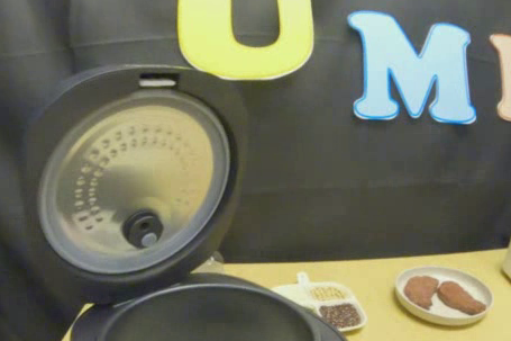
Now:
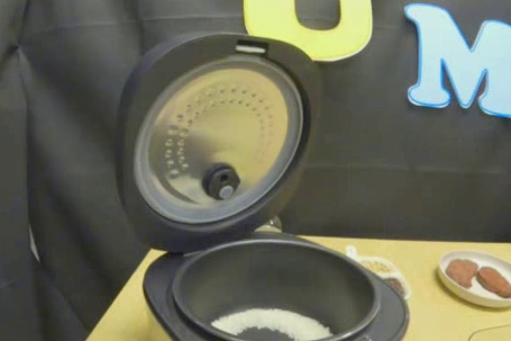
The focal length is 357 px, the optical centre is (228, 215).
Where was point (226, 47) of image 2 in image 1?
[129, 84]
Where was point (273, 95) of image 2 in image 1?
[191, 129]
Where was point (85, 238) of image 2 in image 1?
[31, 275]
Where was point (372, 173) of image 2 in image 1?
[319, 193]
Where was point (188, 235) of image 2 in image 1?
[112, 286]
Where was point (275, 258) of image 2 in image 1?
[209, 302]
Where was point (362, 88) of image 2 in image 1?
[305, 105]
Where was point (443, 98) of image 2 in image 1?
[391, 109]
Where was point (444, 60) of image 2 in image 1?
[390, 69]
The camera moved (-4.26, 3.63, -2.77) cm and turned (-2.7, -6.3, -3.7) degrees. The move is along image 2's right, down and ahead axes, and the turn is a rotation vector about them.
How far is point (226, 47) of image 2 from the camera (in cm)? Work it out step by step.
In image 1: (129, 84)
Lens distortion: too large to triangulate
Estimated depth: about 30.4 cm
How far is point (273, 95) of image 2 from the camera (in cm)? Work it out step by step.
In image 1: (191, 129)
Lens distortion: too large to triangulate
Estimated depth: about 38.0 cm
